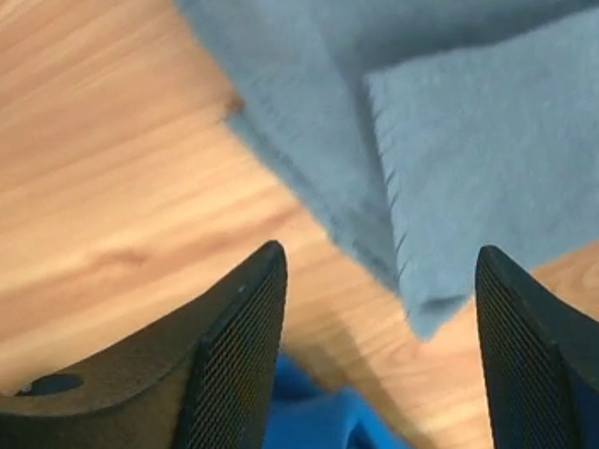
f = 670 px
depth at the point at (513,170): 21 centimetres
the point at (407,238) distance from lens: 22 centimetres
larger camera distance the point at (172,291) or the point at (339,5): the point at (172,291)
the point at (31,89) camera depth: 22 centimetres
